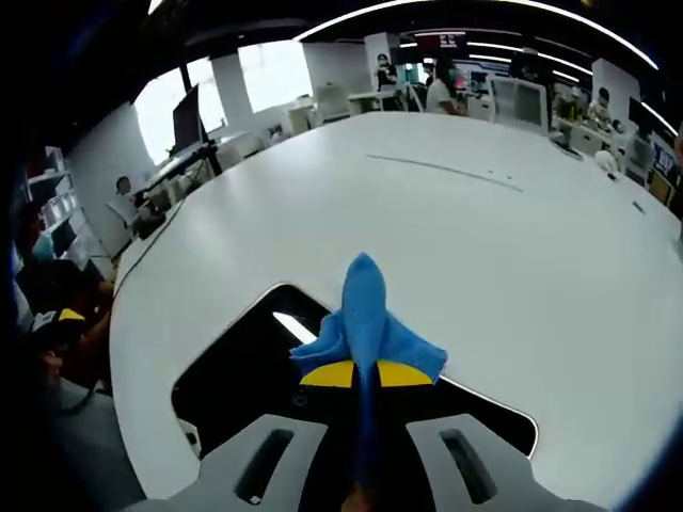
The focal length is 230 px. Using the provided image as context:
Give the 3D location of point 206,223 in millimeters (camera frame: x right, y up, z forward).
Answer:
(-259, 66, 333)

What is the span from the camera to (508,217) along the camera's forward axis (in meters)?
0.216

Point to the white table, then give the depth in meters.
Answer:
[502, 235], 0.197 meters

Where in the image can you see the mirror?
[235,373]

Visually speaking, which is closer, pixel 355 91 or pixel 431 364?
pixel 431 364

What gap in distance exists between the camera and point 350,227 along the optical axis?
0.797 ft

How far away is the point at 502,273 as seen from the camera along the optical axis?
164 mm

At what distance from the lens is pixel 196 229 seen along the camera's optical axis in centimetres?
32.6

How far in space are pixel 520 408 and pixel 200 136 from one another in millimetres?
918

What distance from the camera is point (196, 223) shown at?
1.142 ft

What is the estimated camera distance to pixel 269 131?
4.034 meters

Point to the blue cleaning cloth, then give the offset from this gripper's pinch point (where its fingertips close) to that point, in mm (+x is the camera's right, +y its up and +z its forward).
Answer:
[365, 320], offset (-5, 23, -9)

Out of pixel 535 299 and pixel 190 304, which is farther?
pixel 190 304

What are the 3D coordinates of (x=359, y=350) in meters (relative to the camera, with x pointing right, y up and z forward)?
(0.003, -0.045, 0.108)

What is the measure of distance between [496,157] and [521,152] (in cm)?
12.0

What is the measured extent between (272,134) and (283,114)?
0.541 metres

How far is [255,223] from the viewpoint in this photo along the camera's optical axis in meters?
0.290

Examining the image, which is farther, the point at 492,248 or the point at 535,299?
the point at 492,248

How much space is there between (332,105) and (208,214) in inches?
130.08

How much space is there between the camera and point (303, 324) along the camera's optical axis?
157 mm
